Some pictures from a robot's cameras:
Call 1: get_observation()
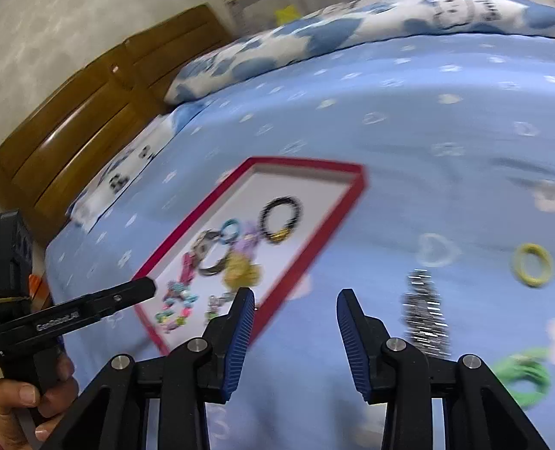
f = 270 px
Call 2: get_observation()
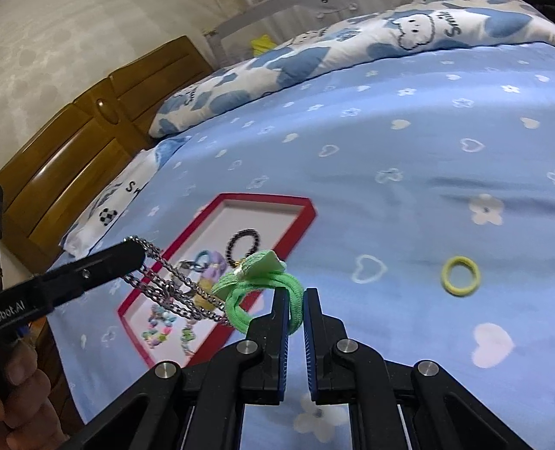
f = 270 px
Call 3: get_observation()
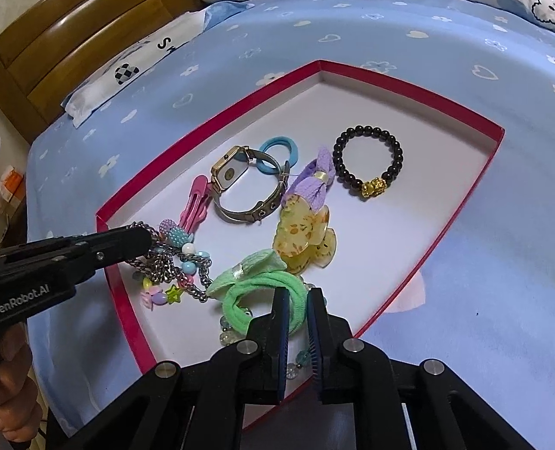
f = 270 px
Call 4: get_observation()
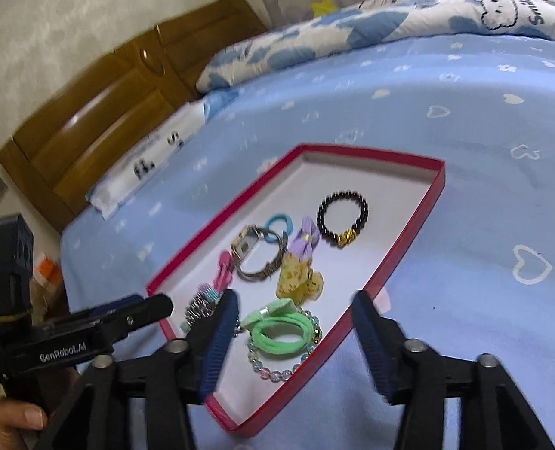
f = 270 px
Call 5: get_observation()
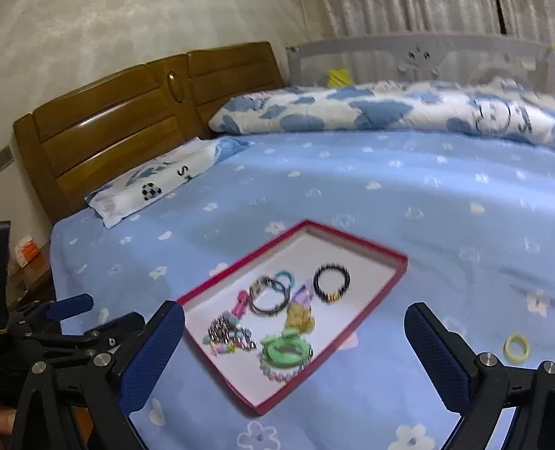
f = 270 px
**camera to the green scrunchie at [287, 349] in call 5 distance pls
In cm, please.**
About 27.7 centimeters

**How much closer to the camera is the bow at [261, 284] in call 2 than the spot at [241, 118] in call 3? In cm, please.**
11.9 centimeters

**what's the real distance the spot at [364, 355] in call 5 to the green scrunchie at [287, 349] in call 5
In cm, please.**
About 8.7 centimeters

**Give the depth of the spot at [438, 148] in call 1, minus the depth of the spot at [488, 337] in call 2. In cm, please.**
13.5 centimeters

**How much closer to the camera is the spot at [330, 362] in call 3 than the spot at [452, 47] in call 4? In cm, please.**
39.5 centimeters

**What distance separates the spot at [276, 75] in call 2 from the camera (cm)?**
About 94.0 centimeters

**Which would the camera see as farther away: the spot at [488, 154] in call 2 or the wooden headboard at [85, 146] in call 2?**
The wooden headboard at [85, 146] in call 2

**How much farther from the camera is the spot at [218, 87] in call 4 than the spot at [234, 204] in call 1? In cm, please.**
77.8 centimeters

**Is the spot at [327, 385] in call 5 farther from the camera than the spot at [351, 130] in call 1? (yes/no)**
No

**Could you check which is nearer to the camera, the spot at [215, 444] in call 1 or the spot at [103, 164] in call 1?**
The spot at [215, 444] in call 1

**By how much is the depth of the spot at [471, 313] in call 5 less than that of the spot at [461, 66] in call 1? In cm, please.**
12.9 centimeters

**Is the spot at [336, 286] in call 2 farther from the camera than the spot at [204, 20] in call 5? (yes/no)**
No

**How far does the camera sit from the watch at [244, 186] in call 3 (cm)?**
About 20.8 centimeters

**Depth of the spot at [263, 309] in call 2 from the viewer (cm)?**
About 27.8 centimeters

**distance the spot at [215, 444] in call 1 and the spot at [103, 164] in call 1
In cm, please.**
About 129.7 centimeters

